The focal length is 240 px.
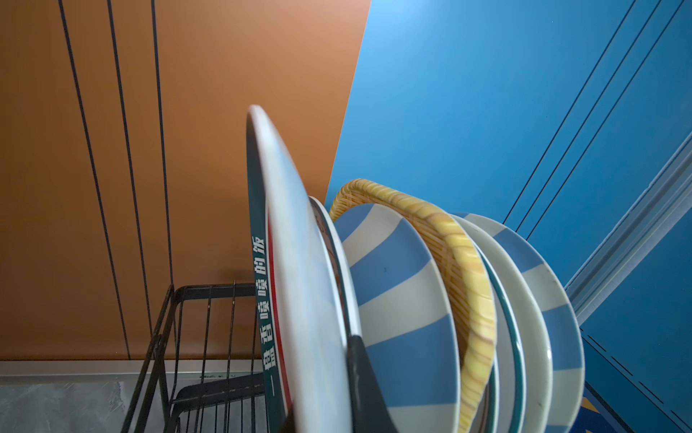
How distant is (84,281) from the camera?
0.347 m

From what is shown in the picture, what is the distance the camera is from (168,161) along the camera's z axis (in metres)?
0.295

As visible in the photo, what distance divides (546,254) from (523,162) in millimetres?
225

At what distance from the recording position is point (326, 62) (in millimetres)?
276

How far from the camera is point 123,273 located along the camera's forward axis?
1.153 feet

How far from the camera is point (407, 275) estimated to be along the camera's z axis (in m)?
0.156

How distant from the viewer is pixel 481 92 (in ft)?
1.051

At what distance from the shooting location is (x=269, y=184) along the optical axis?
3.47 inches

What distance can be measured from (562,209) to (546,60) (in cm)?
25.6

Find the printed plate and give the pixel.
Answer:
(296, 262)

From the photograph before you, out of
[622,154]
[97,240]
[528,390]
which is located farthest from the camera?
[622,154]

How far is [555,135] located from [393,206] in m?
0.362

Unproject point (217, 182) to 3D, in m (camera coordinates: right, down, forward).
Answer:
(-0.156, -0.033, 0.316)

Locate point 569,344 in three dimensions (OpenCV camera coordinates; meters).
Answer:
(0.155, 0.084, 0.162)

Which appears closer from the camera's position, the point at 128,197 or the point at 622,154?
the point at 128,197

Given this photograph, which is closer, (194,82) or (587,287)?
(194,82)

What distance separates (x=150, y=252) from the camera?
34.4 centimetres

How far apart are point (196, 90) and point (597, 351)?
83.3 cm
